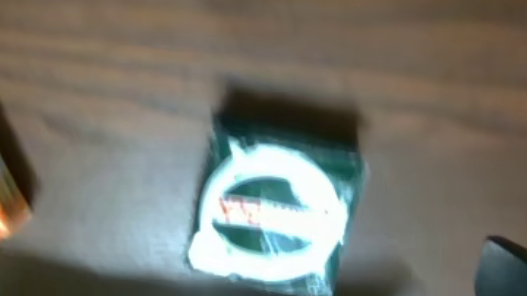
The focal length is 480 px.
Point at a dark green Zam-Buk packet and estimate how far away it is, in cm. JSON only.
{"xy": [284, 182], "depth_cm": 18.0}
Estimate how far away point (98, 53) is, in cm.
20.7
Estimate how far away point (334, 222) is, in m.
0.181
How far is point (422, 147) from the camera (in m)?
0.201
